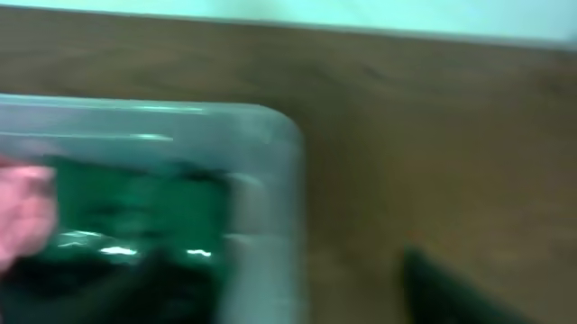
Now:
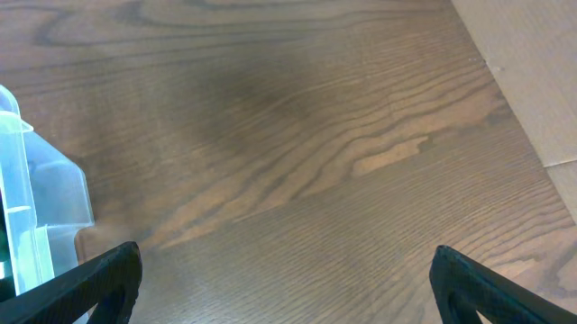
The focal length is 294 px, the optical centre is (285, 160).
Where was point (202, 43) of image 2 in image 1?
[363, 102]
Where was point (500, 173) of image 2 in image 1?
out of view
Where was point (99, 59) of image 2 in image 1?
[281, 97]
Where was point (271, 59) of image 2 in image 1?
[419, 129]
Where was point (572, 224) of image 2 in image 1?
out of view
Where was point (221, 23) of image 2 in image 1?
[381, 89]
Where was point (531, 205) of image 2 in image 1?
out of view
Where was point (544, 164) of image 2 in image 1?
out of view
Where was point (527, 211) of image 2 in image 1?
out of view
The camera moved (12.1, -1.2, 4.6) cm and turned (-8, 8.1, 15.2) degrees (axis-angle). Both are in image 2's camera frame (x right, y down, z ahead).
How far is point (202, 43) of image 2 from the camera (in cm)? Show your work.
Same point in image 1: (363, 102)
Lens distortion: small
Without the rotation = (363, 102) rotated by (8, -8.1, -15.2) degrees = (299, 47)
Shift in x = 299 − 202 = 97 px
Pixels from centre = 299 − 285 = 14 px
Depth = (focal length × move right − pixels from centre × move ahead) / shift = (294 × 12.1 − 14 × 4.6) / 97 = (3557.4 − 64.4) / 97 = 3493 / 97 = 36.0 cm
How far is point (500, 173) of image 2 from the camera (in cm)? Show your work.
Same point in image 1: out of view, so can't triangulate
Estimated depth ≈ 39.0 cm
